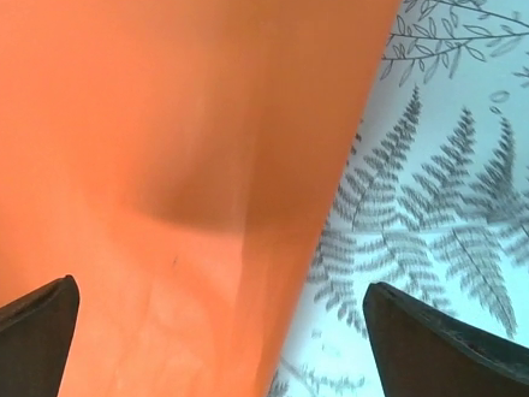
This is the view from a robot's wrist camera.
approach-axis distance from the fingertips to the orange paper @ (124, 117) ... 6.9 cm.
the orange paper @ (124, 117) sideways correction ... 3.7 cm to the left.
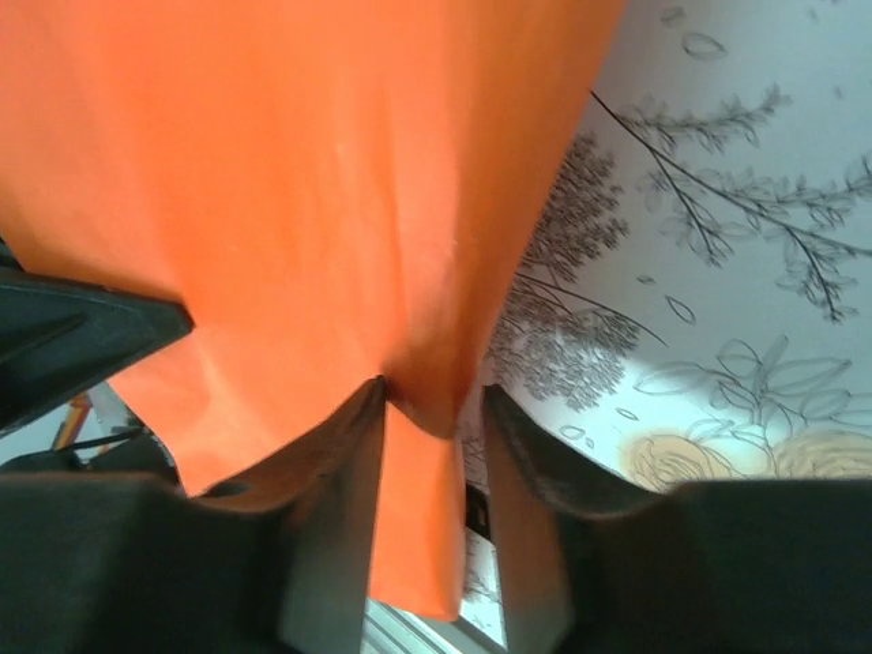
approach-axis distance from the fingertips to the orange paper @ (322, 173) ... 5.5 cm.
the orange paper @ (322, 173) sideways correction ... 3.3 cm to the left.
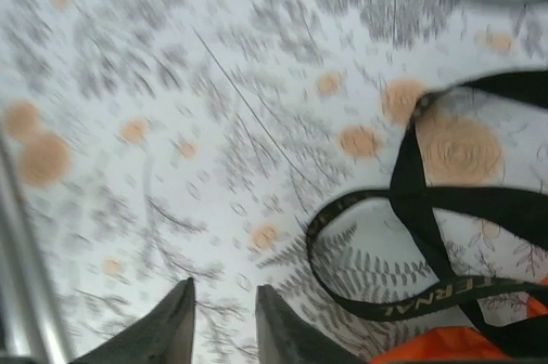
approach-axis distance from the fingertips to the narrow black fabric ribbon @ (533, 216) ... 7.7 cm.
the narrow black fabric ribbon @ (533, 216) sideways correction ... 16.6 cm to the right.
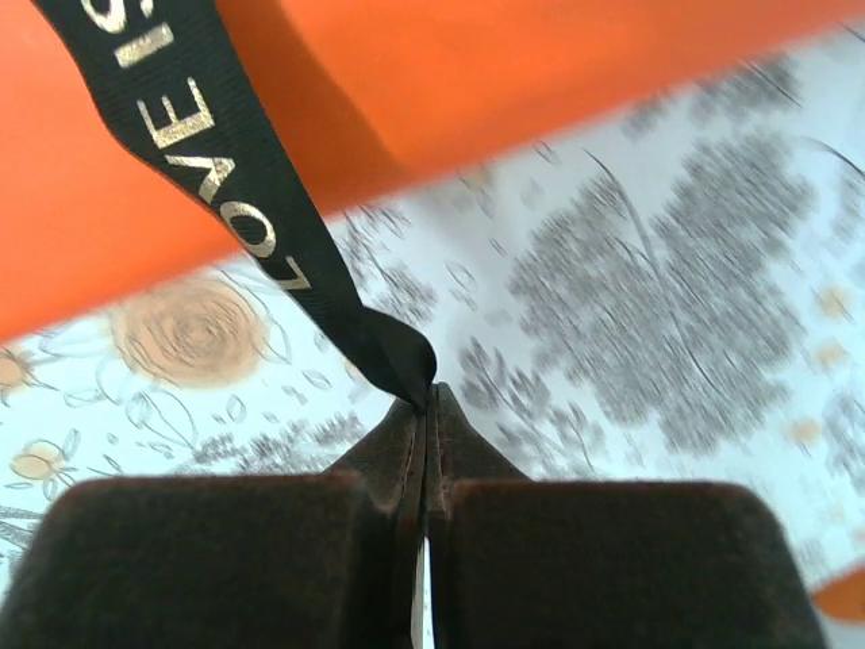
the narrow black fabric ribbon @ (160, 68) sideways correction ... 4.1 cm to the left.
